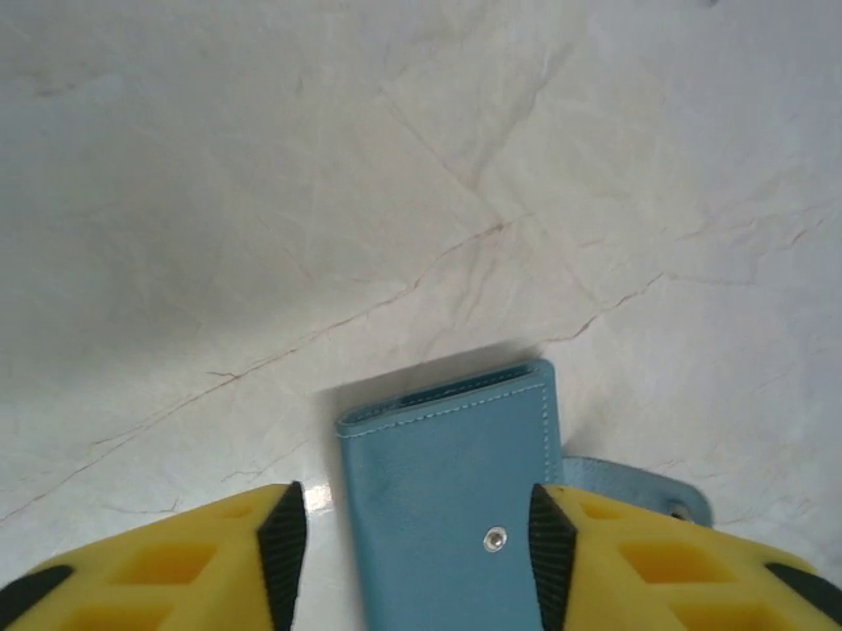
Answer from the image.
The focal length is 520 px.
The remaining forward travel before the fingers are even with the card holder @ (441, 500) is 5 cm.
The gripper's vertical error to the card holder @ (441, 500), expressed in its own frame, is 5 cm down.
